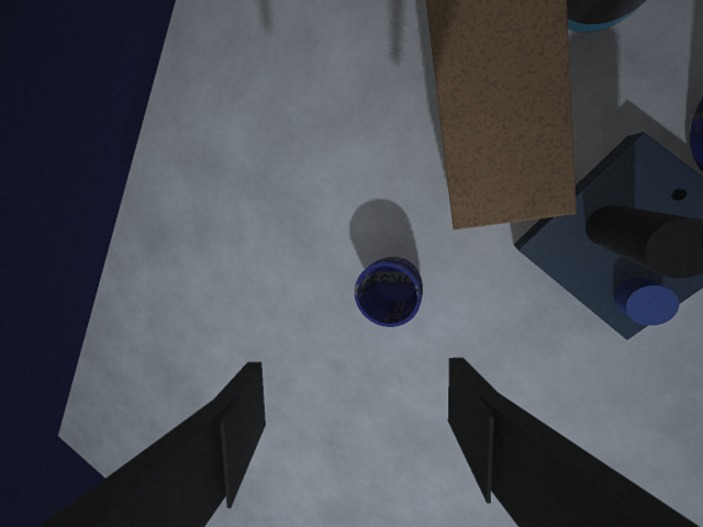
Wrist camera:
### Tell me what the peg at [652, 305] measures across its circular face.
0.02 m

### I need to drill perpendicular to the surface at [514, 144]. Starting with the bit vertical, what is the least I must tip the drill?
0 degrees

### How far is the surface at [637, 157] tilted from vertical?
90 degrees

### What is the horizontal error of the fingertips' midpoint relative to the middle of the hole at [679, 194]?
0.15 m

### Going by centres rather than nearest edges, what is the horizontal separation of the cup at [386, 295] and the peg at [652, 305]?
0.14 m

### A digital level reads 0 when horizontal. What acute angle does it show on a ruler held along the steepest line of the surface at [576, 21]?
90 degrees

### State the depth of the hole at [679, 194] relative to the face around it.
0.01 m

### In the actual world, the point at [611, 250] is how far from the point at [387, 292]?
0.14 m

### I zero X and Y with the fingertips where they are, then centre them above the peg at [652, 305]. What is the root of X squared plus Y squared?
0.13 m

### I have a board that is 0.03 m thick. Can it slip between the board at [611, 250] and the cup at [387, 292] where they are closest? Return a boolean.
true

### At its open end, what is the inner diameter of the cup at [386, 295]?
0.04 m

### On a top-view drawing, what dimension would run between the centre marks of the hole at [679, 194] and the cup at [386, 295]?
0.17 m

